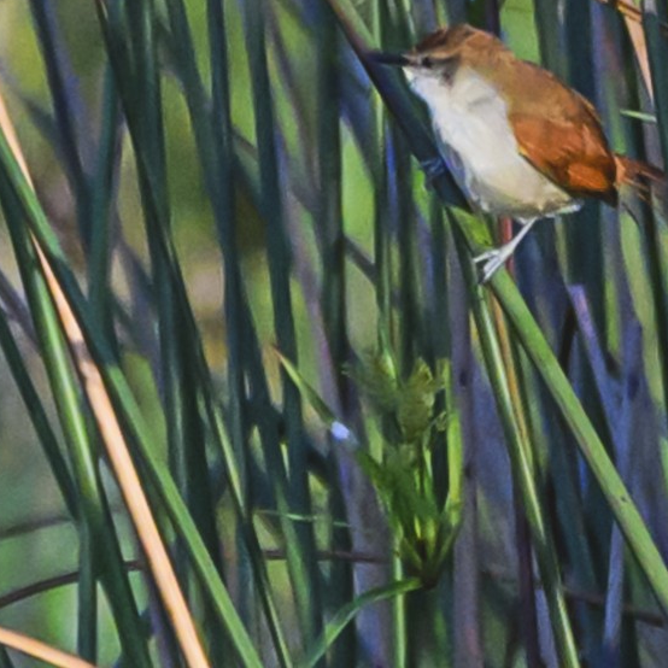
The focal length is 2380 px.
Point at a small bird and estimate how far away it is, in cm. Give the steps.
Pixel: (514, 135)
Edges: (412, 48), (650, 201)
Size in pixels = sqrt((650 - 412)**2 + (201 - 48)**2) = 283 px
Actual size ~ 10.5 cm
Depth = focal length * actual size / size in pixels = 2380 * 10.5 / 283 = 88.3 cm
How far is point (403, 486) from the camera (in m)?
0.837
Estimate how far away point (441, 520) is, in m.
0.851
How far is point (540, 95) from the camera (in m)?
0.899
